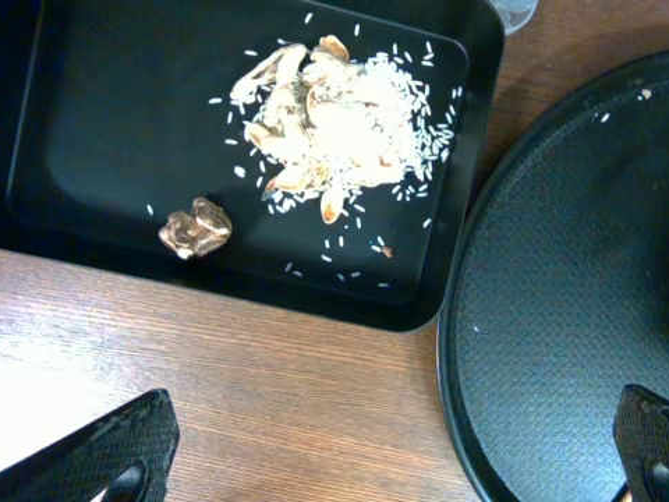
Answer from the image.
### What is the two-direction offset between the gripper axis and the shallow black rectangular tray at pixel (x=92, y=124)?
17.9 centimeters to the left and 2.4 centimeters up.

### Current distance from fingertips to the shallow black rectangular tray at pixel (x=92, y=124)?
26.6 centimeters.

